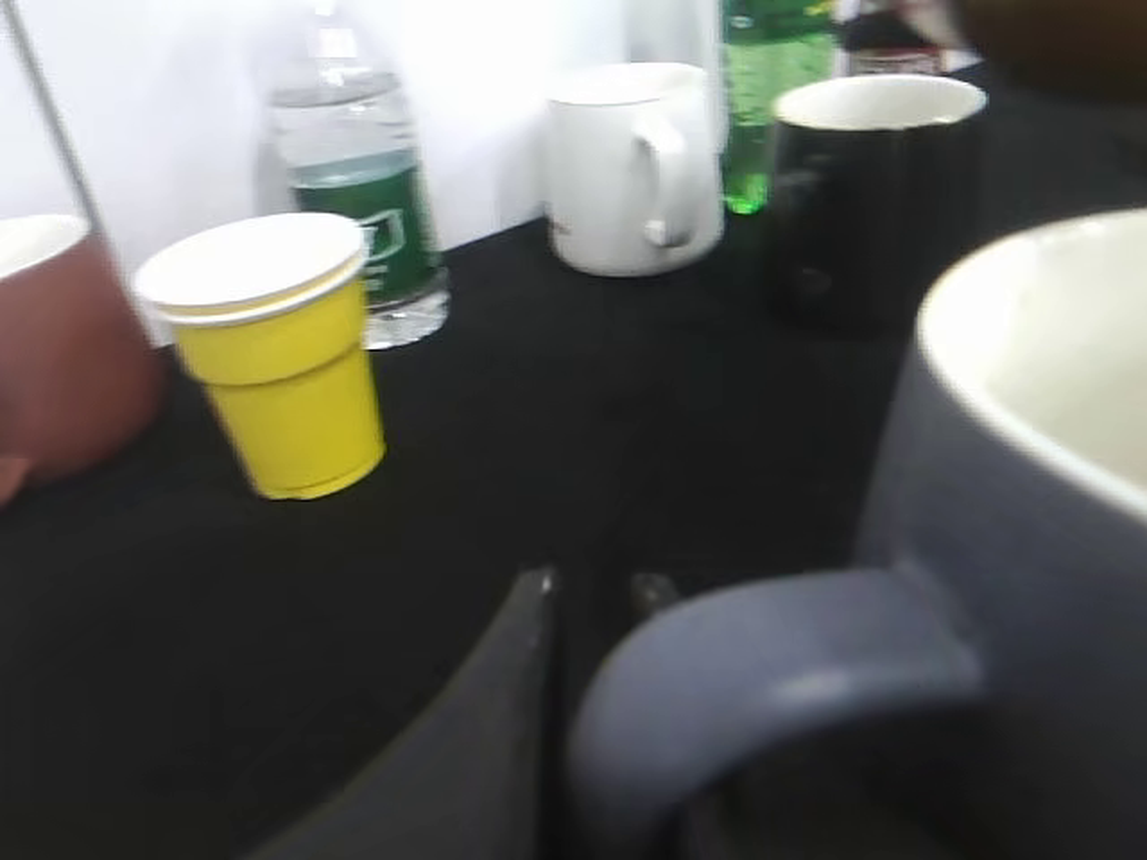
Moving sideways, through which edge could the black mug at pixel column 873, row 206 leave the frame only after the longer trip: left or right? Left
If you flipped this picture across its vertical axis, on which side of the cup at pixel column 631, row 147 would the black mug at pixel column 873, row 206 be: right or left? Left
